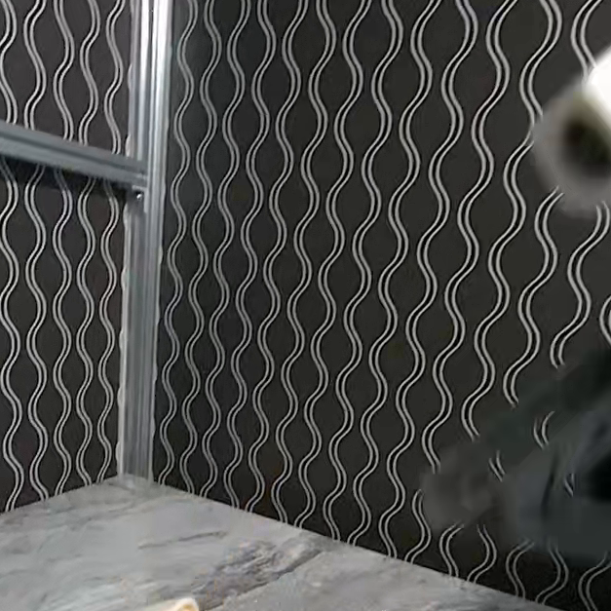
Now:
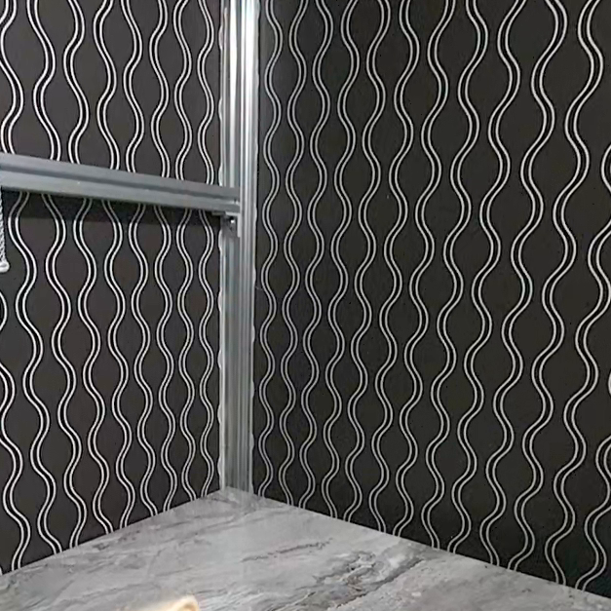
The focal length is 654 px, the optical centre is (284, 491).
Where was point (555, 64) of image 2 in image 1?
[464, 69]
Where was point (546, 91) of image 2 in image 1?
[455, 94]
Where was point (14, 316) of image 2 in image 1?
out of view
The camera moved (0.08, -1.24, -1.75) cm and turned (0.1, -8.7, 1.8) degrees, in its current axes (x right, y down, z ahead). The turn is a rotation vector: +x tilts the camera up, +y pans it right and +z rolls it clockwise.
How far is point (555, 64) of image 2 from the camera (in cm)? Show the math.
Same point in image 1: (464, 69)
Lens distortion: small, but non-square pixels can throw off triangulation
Depth by eye ≈ 67.4 cm
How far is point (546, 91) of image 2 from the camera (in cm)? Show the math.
Same point in image 1: (455, 94)
Lens distortion: small, but non-square pixels can throw off triangulation
Depth by eye ≈ 68.4 cm
